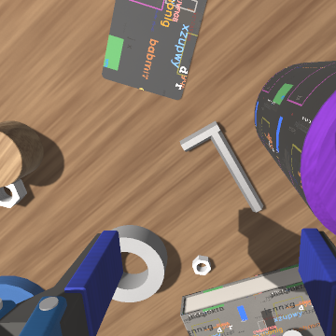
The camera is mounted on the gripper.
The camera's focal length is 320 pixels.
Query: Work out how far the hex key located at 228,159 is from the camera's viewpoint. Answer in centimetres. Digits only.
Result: 21.6
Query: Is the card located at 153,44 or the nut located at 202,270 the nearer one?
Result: card
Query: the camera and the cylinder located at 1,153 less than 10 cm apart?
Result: no
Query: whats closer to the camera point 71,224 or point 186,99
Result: point 186,99
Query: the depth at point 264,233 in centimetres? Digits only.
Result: 23.7
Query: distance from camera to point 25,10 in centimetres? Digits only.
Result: 21.2
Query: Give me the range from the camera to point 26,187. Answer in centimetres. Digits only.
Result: 24.9
